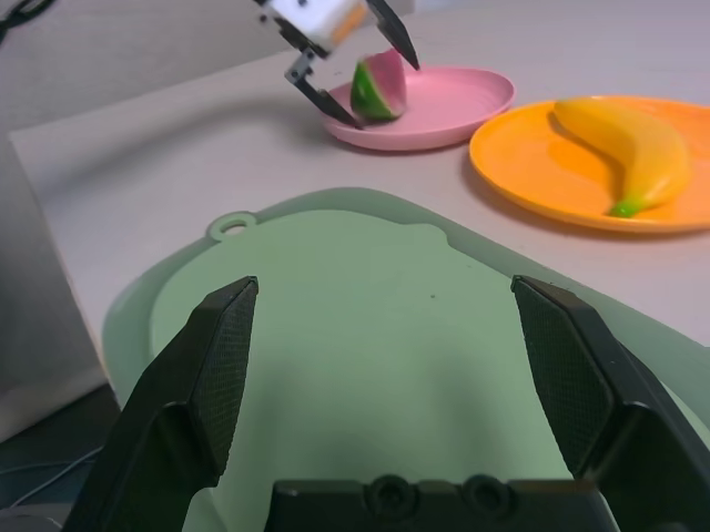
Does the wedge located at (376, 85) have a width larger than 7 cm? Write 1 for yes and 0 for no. 0
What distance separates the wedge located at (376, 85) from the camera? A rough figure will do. Roughly 40 cm.
